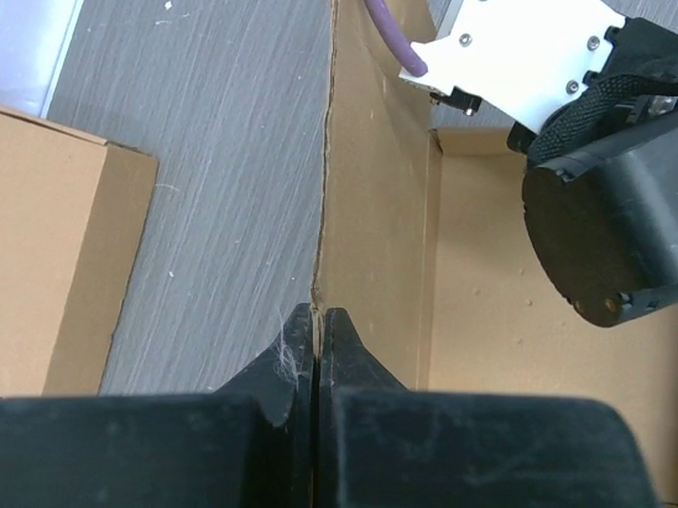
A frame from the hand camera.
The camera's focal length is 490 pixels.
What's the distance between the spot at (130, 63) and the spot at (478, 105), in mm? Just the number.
385
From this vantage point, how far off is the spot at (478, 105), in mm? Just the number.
226
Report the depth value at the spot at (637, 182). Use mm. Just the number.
125
